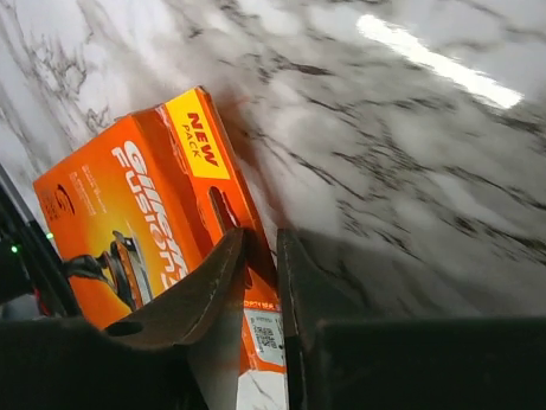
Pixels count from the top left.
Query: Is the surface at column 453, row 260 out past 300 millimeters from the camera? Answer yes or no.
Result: no
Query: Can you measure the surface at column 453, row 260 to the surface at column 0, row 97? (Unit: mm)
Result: around 395 millimeters
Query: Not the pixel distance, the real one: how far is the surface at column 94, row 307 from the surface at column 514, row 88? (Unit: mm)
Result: around 249 millimeters
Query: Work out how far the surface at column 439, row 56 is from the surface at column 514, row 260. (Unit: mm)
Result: around 46 millimeters
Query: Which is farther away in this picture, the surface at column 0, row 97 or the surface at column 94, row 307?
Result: the surface at column 0, row 97
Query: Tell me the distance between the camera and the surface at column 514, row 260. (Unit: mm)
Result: around 98 millimeters
